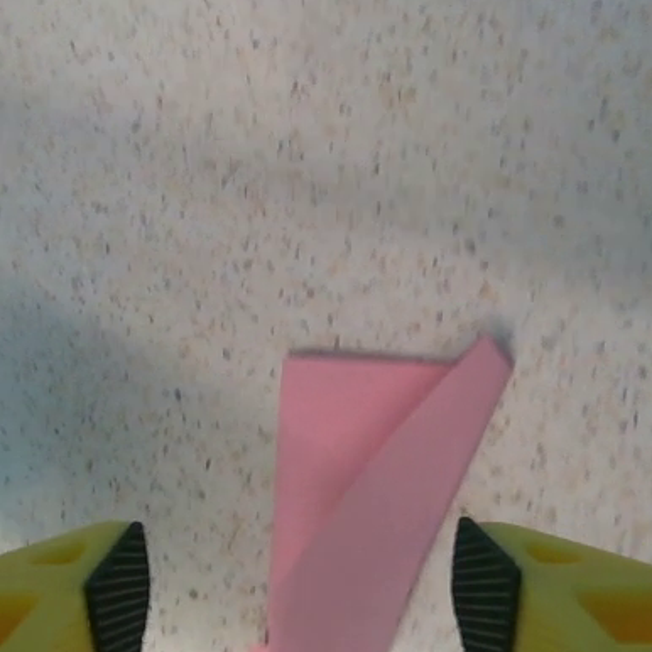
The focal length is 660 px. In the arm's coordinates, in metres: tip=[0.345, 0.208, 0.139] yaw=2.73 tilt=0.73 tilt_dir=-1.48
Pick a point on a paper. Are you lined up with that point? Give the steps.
Paper: pixel (379, 436)
Going straight down, the gripper lands at: (465, 477)
Error right in the image ~ -0.028 m
Error up in the image ~ 0.014 m
Image right, in the arm's axes = (cos(yaw), sin(yaw)) = (cos(2.73), sin(2.73)) = (-0.916, 0.400)
Image up, in the arm's axes = (-sin(yaw), cos(yaw)) = (-0.400, -0.916)
Move = error right * image right + error up * image up = -0.028 * (-0.916, 0.400) + 0.014 * (-0.400, -0.916) = (0.020, -0.024) m
Target = tip + move = (0.345, 0.208) + (0.020, -0.024) = (0.365, 0.184) m
Distance to move = sqrt(0.020**2 + (-0.024)**2) = 0.031 m
Lined up (within 0.02 m)? 0.031 >= 0.02, so no
